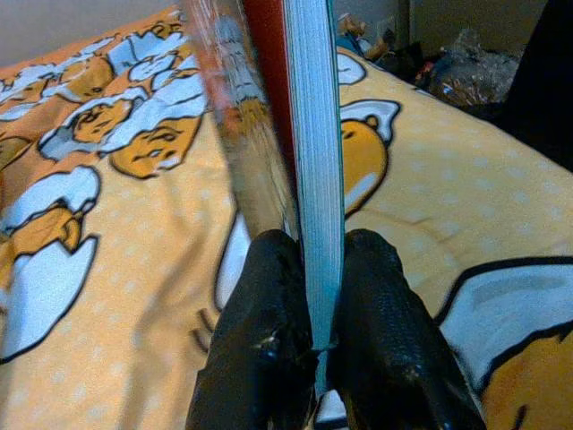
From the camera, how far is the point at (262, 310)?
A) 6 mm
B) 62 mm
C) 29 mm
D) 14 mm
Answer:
B)
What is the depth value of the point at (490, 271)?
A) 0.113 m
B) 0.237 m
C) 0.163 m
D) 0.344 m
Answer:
B)
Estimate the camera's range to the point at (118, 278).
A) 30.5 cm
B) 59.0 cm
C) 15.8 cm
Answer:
A)
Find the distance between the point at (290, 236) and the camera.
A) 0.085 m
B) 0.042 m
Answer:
A)
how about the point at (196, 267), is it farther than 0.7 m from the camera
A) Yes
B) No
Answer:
B)
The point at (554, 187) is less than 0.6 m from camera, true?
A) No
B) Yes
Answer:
B)
